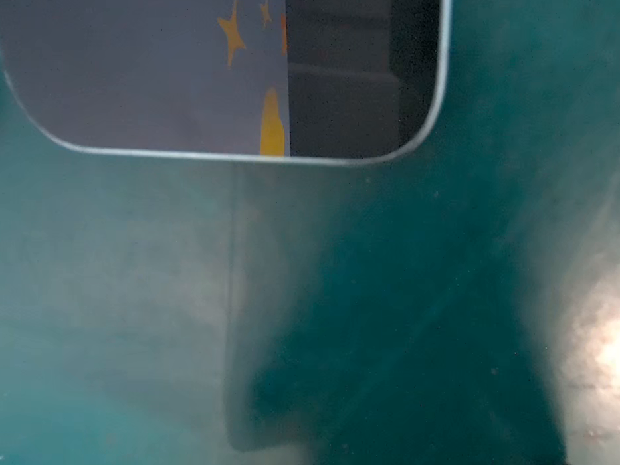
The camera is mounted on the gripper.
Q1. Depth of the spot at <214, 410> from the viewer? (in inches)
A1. ~4.1 inches

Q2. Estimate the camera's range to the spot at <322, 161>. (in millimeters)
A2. ~75 millimeters

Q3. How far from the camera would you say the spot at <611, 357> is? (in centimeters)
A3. ~7.5 centimeters

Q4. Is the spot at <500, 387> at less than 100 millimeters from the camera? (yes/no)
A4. Yes

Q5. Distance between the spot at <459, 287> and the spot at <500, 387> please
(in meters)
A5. ~0.022 meters

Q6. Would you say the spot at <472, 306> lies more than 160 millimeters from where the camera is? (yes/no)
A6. No

